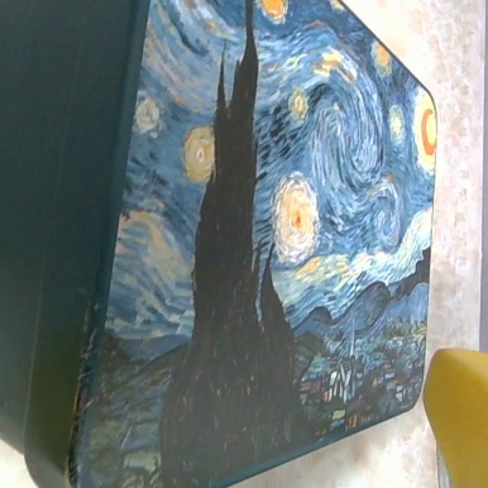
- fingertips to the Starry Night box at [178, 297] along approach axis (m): 0.009
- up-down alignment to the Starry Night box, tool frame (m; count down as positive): -0.010
